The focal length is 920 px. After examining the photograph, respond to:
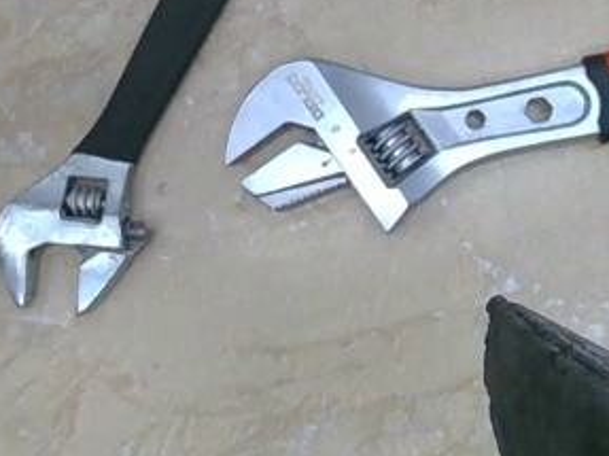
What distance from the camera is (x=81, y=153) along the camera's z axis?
32.9 cm

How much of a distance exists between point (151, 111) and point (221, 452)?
12.4 cm

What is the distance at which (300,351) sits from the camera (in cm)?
32.9

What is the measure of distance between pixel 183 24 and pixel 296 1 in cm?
4.1

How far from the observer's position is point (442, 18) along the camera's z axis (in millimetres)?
324

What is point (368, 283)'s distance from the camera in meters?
0.327

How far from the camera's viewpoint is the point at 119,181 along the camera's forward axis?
0.326m

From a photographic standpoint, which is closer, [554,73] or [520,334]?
[520,334]

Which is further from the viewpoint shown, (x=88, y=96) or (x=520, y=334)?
(x=88, y=96)

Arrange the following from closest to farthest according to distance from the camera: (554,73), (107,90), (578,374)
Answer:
(578,374), (554,73), (107,90)

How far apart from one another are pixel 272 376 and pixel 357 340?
0.107 ft

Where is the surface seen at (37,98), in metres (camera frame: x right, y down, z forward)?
(-0.102, -0.049, 0.338)

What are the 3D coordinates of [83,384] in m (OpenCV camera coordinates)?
(-0.082, 0.057, 0.337)

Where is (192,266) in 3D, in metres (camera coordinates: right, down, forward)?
(-0.042, 0.014, 0.333)

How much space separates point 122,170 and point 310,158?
6.9 centimetres

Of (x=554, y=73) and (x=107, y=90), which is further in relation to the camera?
(x=107, y=90)

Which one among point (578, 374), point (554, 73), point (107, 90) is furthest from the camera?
point (107, 90)

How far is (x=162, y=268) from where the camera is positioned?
33.4 cm

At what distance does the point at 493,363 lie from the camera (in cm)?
14.9

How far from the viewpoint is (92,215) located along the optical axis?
1.068ft

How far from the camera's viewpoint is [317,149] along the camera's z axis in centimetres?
31.3

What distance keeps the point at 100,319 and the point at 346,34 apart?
136 mm

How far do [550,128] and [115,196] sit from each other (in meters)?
0.150
